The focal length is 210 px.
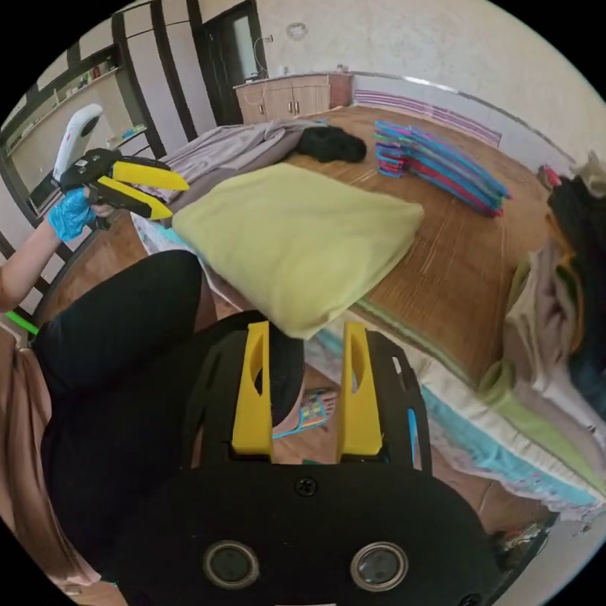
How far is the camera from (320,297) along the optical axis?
0.243m

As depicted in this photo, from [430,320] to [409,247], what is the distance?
5.37 inches

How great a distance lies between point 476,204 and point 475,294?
1.062 feet

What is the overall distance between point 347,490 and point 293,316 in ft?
0.658

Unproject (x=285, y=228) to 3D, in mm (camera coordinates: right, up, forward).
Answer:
(-26, 110, 298)

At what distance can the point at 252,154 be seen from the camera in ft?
1.808

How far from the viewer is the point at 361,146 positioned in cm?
54.5

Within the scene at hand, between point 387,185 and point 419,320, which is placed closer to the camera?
point 419,320

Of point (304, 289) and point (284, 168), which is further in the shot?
point (284, 168)

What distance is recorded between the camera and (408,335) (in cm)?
25.5

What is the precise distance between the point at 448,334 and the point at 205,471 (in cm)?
31.4

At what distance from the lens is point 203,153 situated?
2.152ft

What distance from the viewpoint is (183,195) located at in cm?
47.0

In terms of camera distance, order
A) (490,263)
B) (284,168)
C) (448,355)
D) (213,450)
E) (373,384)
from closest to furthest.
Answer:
(213,450) → (373,384) → (448,355) → (490,263) → (284,168)

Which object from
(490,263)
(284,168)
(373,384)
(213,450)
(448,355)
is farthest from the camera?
(284,168)

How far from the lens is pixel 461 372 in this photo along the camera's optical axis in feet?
0.726

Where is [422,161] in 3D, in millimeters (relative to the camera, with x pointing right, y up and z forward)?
(329, 408, 453)

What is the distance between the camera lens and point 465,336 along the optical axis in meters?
0.246

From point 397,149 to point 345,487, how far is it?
2.133 ft

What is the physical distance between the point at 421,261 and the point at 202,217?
0.389m

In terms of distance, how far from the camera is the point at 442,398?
0.212 metres

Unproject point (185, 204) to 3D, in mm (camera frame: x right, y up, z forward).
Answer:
(-300, 258, 458)

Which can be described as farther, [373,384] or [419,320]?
[419,320]
